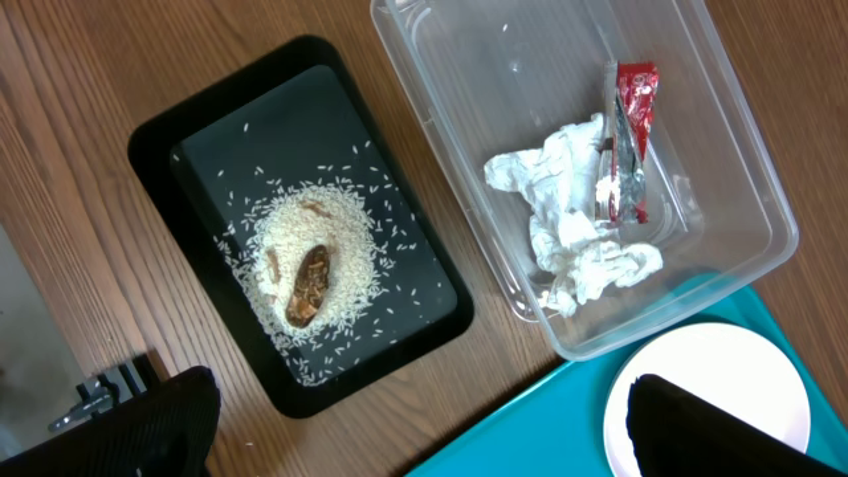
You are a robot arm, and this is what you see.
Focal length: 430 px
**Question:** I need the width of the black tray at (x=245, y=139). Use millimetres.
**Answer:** Looks like 193 mm.

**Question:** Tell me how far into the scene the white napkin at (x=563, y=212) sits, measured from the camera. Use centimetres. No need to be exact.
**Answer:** I'd say 34 cm.

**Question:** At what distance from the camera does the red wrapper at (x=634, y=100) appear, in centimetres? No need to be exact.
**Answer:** The camera is 33 cm from the red wrapper at (x=634, y=100).

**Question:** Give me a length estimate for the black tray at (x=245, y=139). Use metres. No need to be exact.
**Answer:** Maybe 0.28 m.

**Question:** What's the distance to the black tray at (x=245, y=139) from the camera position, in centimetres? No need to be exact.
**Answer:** The depth is 37 cm.

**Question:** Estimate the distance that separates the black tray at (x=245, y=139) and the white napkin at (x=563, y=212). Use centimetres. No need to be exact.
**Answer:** The distance is about 27 cm.

